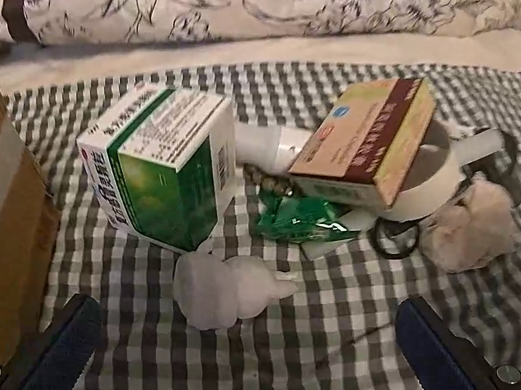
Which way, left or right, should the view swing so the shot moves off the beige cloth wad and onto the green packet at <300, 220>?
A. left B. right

A

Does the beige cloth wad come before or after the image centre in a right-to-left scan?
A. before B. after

A

